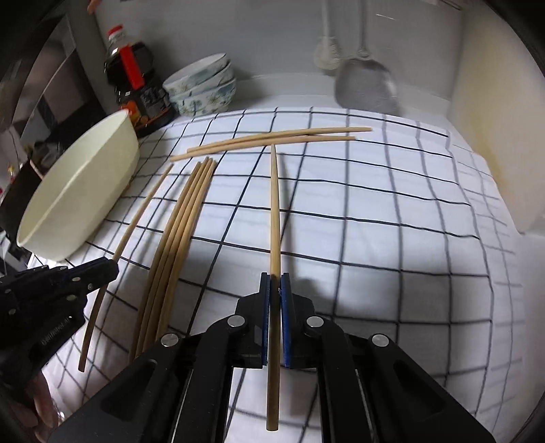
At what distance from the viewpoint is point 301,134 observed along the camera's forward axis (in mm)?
230

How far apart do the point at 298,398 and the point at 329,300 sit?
0.069m

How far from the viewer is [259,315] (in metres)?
0.079

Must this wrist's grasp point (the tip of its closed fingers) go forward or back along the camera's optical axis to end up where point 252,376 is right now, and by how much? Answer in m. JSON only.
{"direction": "back", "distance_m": 0.020}

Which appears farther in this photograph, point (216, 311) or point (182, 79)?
point (182, 79)

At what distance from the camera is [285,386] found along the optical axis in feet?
0.340

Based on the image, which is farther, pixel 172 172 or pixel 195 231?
pixel 172 172

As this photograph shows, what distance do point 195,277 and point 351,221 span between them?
0.431 feet

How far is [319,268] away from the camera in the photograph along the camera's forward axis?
145mm

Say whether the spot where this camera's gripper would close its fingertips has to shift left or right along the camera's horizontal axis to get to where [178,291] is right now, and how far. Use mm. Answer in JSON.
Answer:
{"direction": "left", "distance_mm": 76}

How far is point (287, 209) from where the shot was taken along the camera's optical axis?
0.581ft

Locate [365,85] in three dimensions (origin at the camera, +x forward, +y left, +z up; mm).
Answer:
(213, -125, 200)

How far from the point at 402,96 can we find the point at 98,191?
497 millimetres

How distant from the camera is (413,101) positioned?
0.875 ft

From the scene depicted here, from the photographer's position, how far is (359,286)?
13.3 centimetres

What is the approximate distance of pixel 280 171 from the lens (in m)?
0.204

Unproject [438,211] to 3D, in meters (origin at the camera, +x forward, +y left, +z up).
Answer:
(0.150, -0.155, 0.020)

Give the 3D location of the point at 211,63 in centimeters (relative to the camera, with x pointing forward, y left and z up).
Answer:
(21.9, 8.9, 24.4)

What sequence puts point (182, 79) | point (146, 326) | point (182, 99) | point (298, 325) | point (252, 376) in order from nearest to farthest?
1. point (298, 325)
2. point (252, 376)
3. point (146, 326)
4. point (182, 79)
5. point (182, 99)

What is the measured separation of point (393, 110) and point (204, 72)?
28.2cm

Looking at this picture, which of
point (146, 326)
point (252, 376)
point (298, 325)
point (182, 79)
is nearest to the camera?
point (298, 325)

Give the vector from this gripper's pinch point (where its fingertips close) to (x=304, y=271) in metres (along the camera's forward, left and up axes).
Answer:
(0.016, -0.020, 0.009)

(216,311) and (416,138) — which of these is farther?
(416,138)

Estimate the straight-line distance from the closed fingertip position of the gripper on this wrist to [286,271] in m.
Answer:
0.022

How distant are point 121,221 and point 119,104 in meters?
0.274

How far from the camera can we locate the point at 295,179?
195 millimetres

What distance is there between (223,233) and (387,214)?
14.0 centimetres
